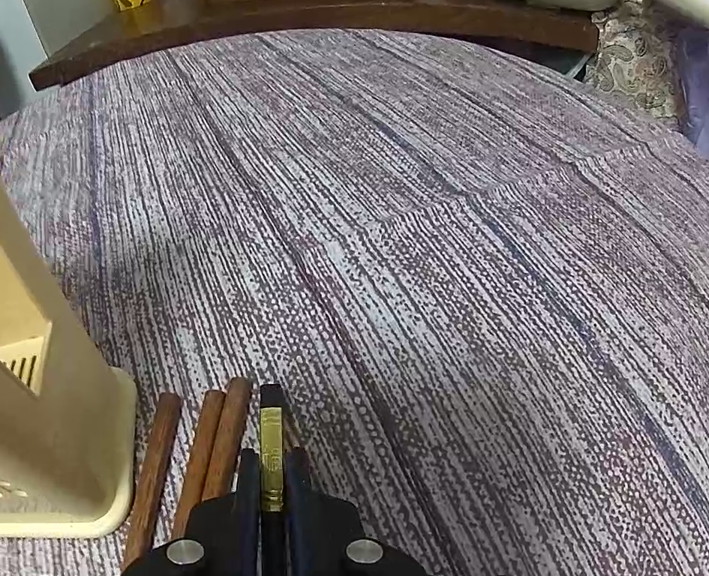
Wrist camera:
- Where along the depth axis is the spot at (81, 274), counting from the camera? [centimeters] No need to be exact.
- 19 cm
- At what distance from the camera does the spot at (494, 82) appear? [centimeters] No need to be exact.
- 31 cm
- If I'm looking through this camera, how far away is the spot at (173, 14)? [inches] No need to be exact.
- 22 in
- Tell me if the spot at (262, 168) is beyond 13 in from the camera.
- No
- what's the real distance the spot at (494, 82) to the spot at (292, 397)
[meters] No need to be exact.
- 0.28 m
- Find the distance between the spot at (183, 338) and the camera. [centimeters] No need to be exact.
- 16 cm
